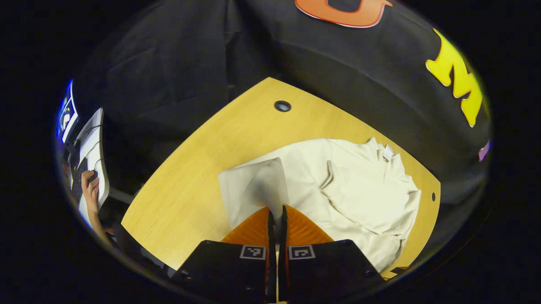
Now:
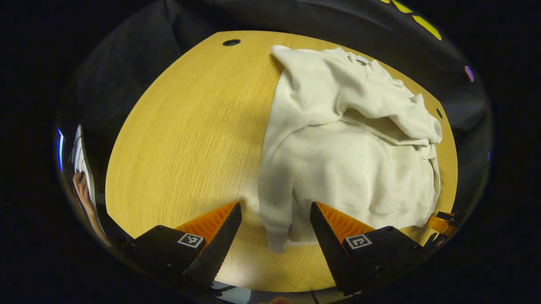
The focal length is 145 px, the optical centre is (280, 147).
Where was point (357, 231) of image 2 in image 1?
on the gripper
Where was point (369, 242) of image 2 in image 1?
on the gripper
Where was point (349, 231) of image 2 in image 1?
on the gripper
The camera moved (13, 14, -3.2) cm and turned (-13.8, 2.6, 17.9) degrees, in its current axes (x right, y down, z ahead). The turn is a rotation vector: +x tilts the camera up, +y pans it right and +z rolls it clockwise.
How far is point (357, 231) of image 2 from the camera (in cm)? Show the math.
Same point in image 1: it moves with the camera, so can't triangulate
Estimated depth ~ 7.8 cm
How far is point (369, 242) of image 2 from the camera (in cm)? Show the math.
Same point in image 1: it moves with the camera, so can't triangulate
Estimated depth ~ 5.7 cm
